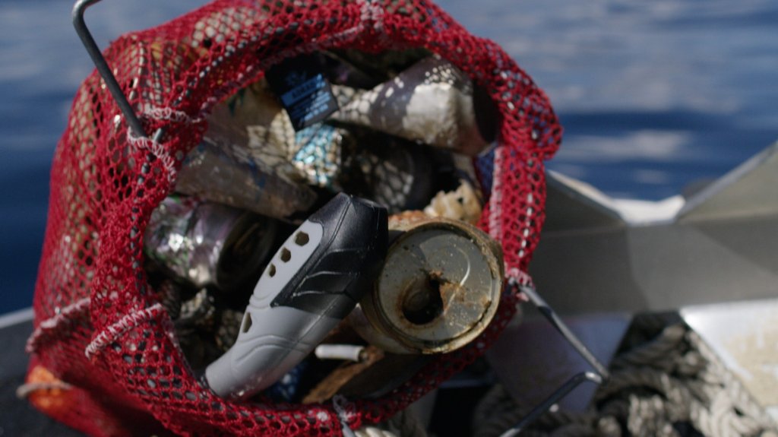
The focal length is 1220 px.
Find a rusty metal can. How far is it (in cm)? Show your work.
Position in the image: (431, 288)
Endpoints: (375, 343), (484, 233)
Apparent size = sqrt((484 - 375)**2 + (343 - 233)**2) = 155 px
True size ~ 6.3 cm
Depth = focal length * true size / apparent size = 1220 * 6.3 / 155 = 49.6 cm
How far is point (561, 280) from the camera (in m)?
0.674
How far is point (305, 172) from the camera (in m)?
0.583
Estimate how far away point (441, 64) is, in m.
0.569
